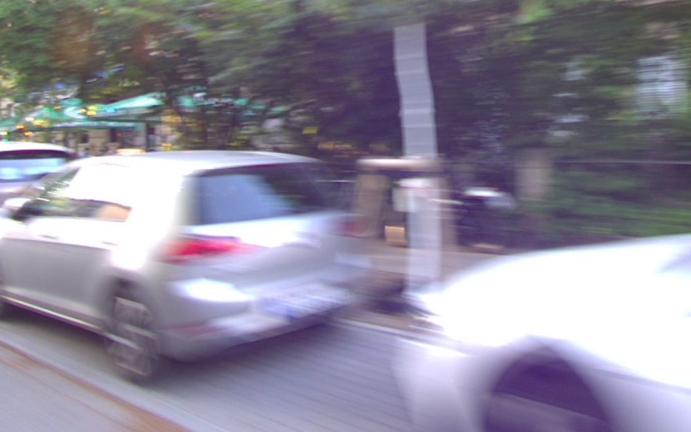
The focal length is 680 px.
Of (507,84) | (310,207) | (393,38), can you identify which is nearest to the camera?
(310,207)

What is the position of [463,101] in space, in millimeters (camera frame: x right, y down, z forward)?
(1647, -1529, 9261)

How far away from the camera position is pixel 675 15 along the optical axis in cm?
875

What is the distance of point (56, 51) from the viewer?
14231 mm

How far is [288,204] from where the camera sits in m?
4.58

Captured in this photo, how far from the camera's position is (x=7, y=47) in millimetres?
11575

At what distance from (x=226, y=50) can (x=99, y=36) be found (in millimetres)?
2204

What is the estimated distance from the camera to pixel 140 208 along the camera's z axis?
4.62m

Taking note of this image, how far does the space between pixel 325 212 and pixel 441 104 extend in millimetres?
5168

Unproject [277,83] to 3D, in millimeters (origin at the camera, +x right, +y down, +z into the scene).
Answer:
(-1035, -1984, 10455)

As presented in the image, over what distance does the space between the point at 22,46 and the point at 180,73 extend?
2580mm

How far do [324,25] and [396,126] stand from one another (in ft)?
7.56

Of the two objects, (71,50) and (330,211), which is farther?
(71,50)

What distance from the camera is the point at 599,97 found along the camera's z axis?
26.4 ft

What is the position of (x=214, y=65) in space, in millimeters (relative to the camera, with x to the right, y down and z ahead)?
(-2437, -2764, 12891)

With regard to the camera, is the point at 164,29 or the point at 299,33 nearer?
the point at 299,33

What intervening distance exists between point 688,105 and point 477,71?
5.57 meters

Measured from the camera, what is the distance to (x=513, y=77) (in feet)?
27.8

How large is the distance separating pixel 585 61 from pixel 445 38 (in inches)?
74.8

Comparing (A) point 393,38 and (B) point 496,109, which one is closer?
(B) point 496,109

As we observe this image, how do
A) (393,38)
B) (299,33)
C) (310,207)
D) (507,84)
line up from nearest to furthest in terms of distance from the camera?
(310,207), (507,84), (299,33), (393,38)

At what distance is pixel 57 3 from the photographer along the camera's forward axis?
513 inches

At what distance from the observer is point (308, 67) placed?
1037 centimetres
